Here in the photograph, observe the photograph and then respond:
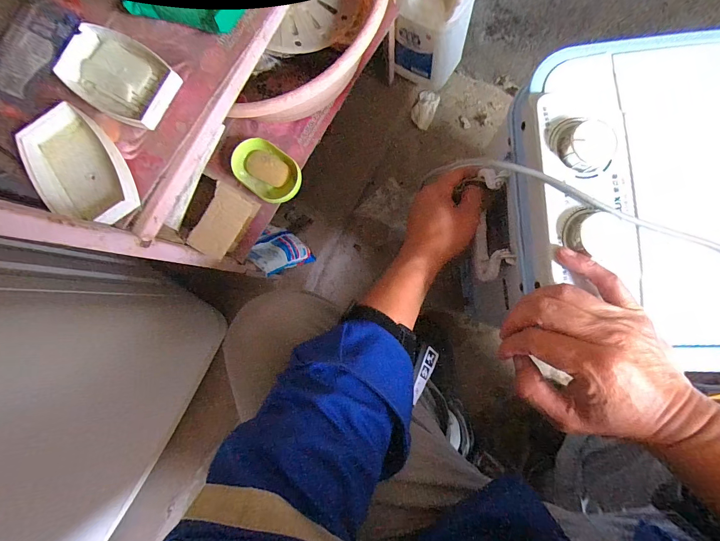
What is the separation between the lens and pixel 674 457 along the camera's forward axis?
245 millimetres

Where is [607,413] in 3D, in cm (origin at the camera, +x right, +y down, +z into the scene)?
(18.4, 10.6, 24.8)

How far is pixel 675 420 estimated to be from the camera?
0.245 metres

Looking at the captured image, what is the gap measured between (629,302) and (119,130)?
48.0cm

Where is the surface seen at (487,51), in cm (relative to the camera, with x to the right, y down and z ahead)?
(27.3, -46.6, 71.3)

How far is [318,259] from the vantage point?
774 mm

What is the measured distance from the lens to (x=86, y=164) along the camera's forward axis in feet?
1.065

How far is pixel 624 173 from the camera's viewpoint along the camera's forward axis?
29.6cm

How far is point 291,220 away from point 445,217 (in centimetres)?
43.5

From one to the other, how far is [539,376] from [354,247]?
0.568m

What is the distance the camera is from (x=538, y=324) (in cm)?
27.2

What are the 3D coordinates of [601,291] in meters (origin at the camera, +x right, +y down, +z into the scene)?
(0.198, 0.017, 0.274)

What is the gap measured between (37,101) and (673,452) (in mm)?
611

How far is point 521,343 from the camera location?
283 mm

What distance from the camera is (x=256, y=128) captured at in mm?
532

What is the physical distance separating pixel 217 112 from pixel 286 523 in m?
0.344

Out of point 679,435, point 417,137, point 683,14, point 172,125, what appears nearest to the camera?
point 679,435

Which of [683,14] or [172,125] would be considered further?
[683,14]

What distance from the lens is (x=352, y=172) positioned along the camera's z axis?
0.772 m

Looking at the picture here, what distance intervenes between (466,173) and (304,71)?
303 millimetres

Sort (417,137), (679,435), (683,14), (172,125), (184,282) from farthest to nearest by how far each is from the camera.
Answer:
(417,137), (184,282), (683,14), (172,125), (679,435)

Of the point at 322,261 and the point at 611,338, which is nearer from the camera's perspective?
the point at 611,338

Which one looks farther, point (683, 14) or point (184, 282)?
point (184, 282)
